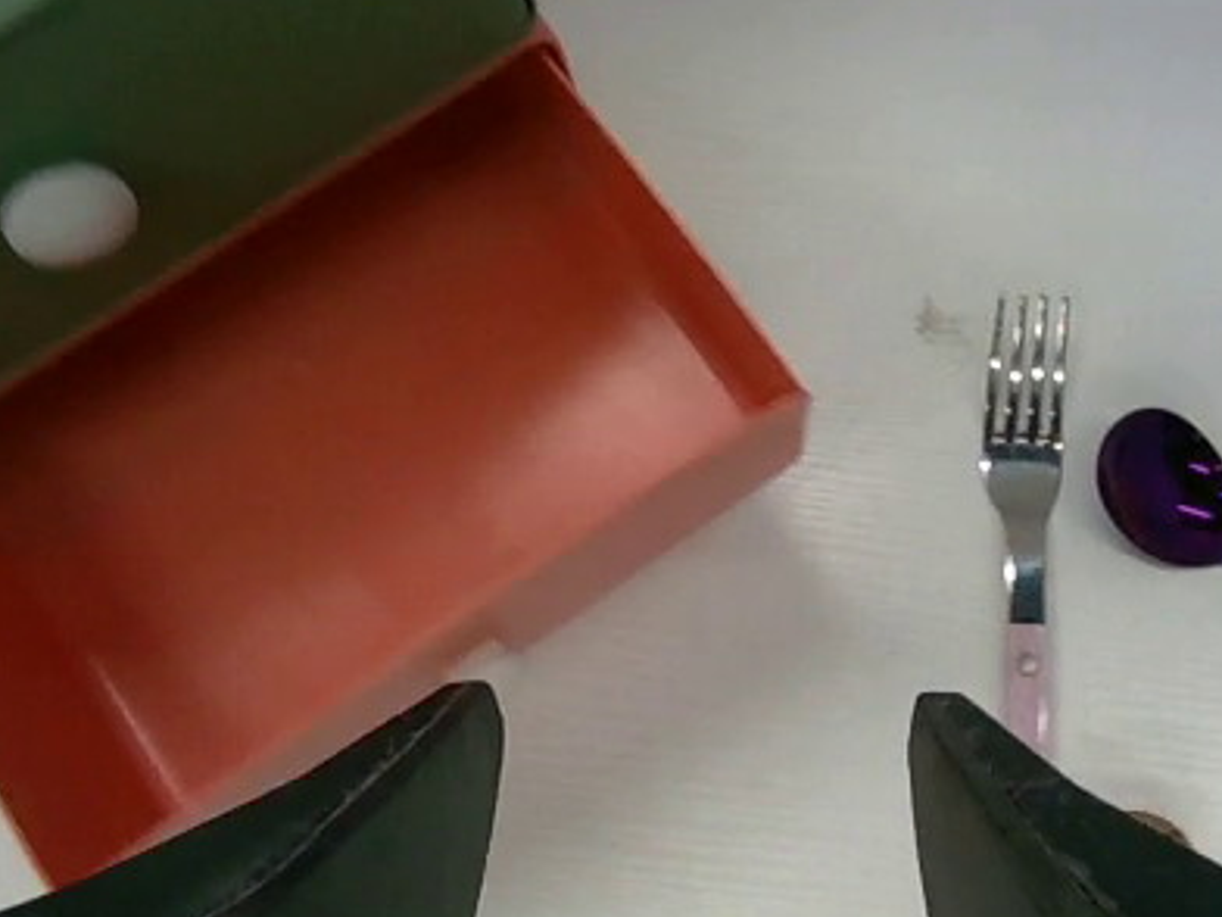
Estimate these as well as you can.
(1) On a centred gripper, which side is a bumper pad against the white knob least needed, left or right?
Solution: right
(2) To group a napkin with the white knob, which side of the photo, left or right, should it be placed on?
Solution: left
